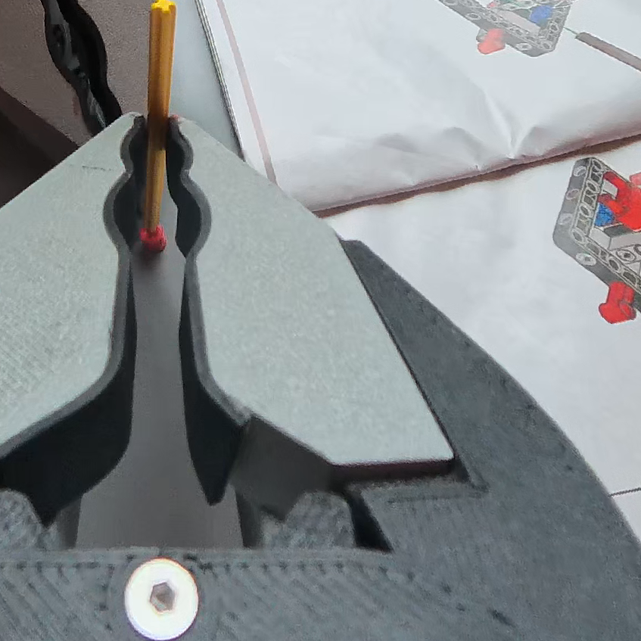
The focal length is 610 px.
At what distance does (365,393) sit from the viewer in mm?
79

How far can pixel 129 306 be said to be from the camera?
0.275 feet

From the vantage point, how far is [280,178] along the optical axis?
0.182 meters

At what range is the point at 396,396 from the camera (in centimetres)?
8.0

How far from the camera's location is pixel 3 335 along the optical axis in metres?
0.073

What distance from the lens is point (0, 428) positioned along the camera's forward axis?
65 millimetres

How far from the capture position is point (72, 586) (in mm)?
53

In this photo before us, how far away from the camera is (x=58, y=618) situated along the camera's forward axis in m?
0.051

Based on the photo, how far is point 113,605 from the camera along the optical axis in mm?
53
